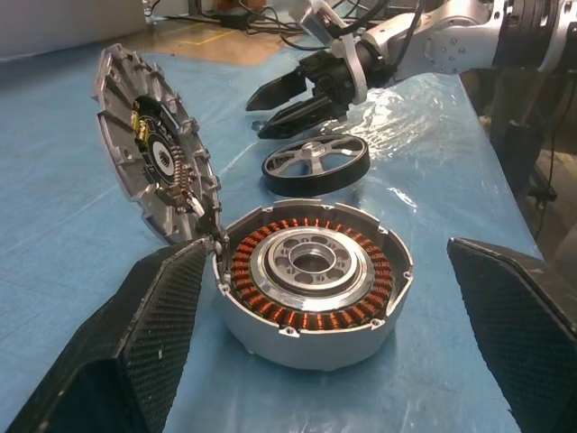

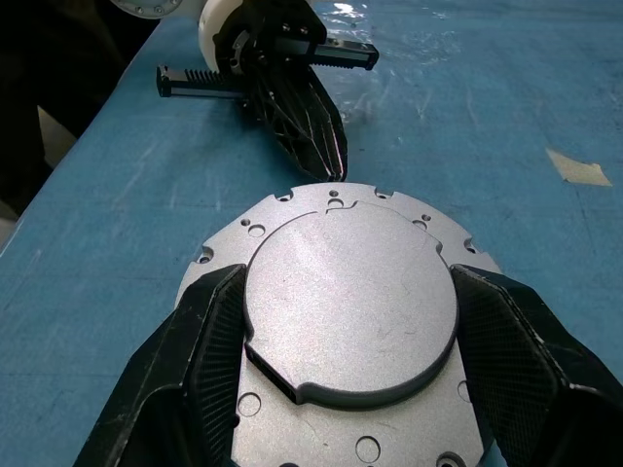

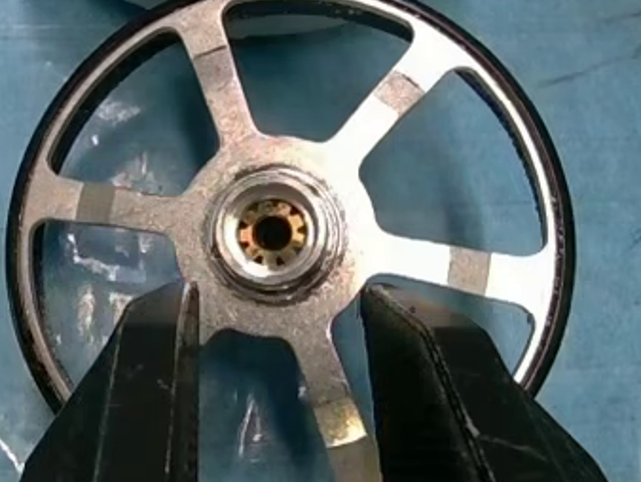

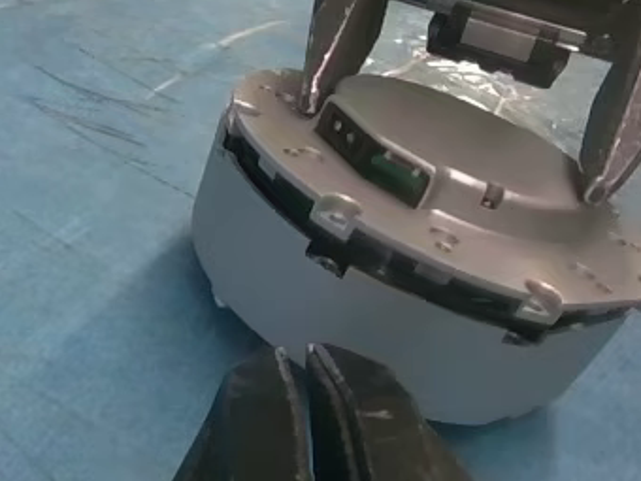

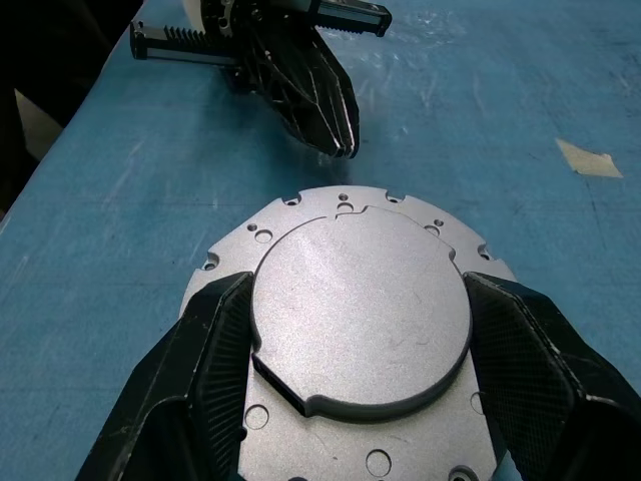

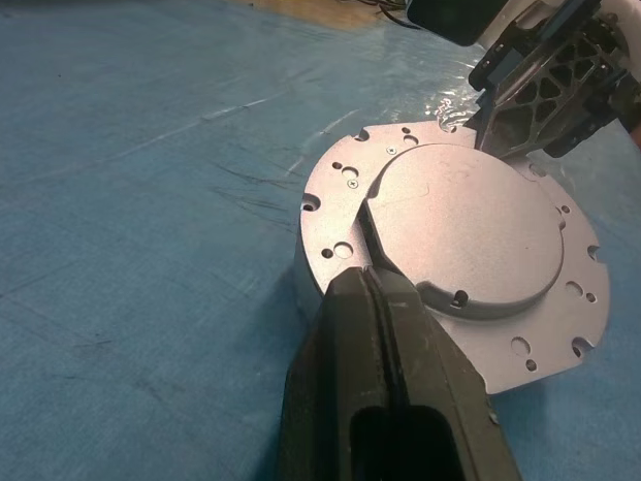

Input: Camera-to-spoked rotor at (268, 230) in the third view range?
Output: ~10.6 centimeters.
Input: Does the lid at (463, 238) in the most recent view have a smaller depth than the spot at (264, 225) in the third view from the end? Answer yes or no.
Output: Yes.
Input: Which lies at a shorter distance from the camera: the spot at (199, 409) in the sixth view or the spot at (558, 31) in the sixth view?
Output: The spot at (199, 409) in the sixth view.
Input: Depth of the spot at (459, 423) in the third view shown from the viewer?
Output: ~7.3 centimeters.
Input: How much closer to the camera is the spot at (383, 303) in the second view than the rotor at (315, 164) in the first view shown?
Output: 16.9 centimeters.
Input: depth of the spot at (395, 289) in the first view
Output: ~16.8 centimeters.
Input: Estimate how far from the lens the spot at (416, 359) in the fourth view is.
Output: ~13.6 centimeters.
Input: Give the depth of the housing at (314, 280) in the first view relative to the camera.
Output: ~15.6 centimeters.
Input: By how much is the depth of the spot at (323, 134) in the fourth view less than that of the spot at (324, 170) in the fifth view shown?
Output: 4.4 centimeters.
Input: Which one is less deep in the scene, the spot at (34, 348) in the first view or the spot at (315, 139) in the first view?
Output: The spot at (34, 348) in the first view.
